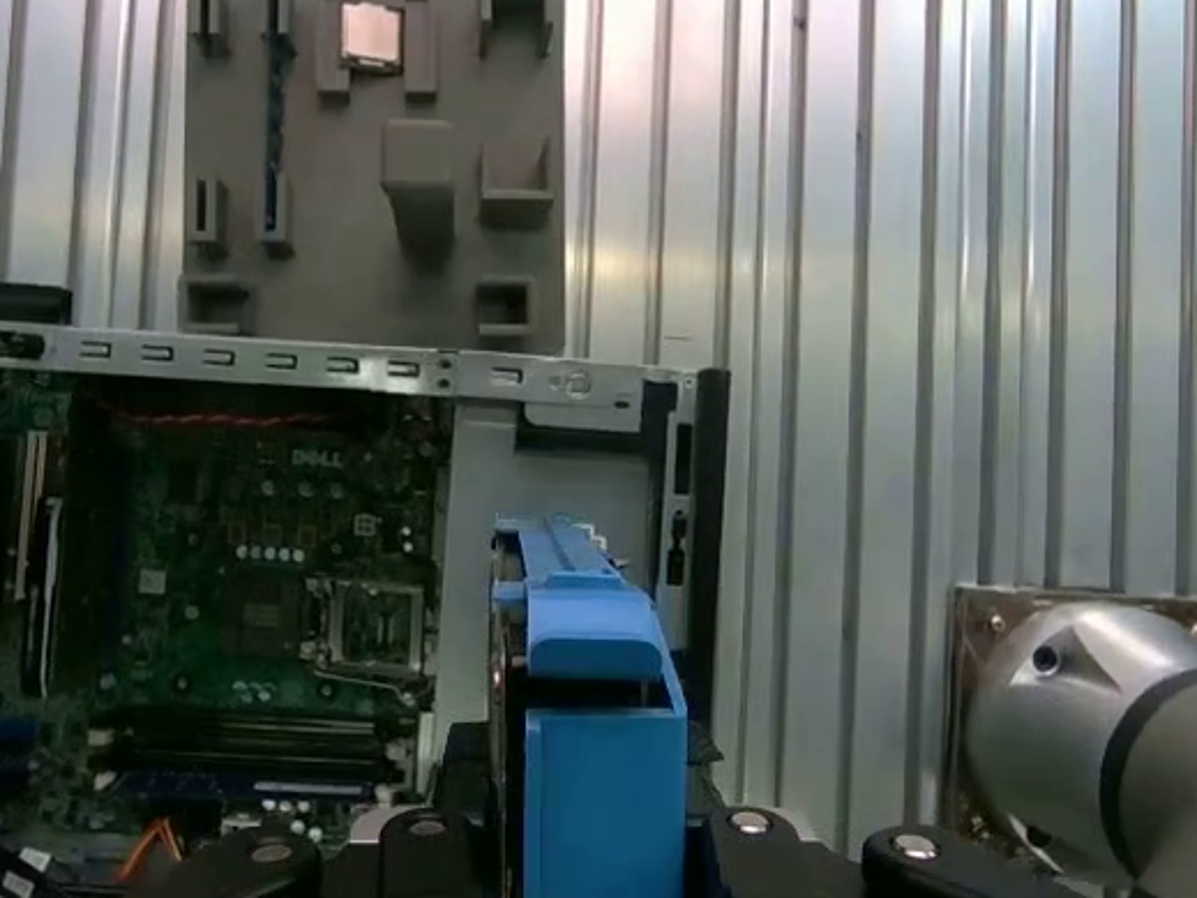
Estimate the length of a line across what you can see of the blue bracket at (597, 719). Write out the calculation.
Actual span ~ 2.1 cm
Opposite edges: (527, 726), (685, 711)
Apparent span = sqrt((685 - 527)**2 + (726 - 711)**2) = 159 px
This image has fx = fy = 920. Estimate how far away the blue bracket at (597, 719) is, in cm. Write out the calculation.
Distance = focal length * actual span / apparent span = 920 * 2.1 / 159 = 12.2 cm
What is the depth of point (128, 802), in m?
0.467
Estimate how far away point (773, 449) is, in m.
0.518
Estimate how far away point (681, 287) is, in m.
0.518
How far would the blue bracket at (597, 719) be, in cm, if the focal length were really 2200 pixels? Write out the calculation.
Distance = focal length * actual span / apparent span = 2200 * 2.1 / 159 = 29.1 cm
